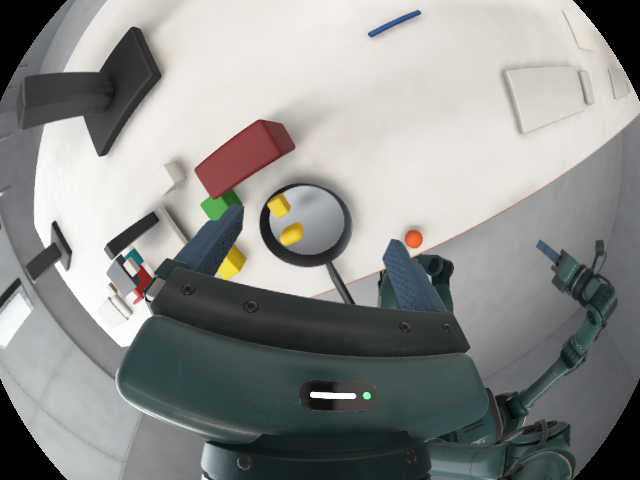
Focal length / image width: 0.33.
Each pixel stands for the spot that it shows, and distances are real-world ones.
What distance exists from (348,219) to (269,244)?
0.562ft

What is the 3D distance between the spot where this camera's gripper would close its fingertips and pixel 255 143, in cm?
15.2

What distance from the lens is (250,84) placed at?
0.990 ft

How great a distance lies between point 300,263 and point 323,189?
0.167m

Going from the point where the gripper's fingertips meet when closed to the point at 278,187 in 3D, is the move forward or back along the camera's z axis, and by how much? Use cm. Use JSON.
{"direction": "forward", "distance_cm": 25.0}

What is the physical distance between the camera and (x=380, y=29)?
0.232m

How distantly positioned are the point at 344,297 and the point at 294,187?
0.261 meters

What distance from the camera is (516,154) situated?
325 millimetres

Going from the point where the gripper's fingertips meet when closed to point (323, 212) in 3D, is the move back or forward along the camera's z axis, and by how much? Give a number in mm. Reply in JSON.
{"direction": "forward", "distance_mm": 268}

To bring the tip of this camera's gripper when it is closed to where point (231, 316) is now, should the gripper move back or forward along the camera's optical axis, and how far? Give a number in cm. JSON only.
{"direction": "back", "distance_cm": 10.1}

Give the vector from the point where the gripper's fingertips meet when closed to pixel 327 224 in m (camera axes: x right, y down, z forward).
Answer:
(0.017, -0.027, 0.281)

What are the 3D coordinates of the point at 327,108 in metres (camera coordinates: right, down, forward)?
(0.013, -0.236, 0.327)

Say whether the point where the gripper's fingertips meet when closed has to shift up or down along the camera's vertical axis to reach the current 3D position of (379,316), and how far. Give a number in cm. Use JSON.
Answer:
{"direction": "down", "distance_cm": 3.0}

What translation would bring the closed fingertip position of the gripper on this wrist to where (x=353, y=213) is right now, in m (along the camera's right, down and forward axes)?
(0.070, -0.050, 0.273)

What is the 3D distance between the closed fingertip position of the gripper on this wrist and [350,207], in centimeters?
28.1

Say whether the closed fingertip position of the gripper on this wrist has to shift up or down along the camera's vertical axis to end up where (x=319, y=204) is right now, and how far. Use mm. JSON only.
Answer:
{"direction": "up", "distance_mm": 66}

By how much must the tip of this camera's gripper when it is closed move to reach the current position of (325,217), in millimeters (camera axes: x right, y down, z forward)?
(13, -41, 273)

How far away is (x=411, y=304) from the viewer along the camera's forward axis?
108 millimetres

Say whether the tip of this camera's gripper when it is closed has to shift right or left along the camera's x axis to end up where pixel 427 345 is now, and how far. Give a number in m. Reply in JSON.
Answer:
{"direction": "right", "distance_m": 0.037}

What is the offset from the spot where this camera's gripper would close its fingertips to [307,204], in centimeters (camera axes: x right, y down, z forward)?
(-2.3, -6.6, 26.1)
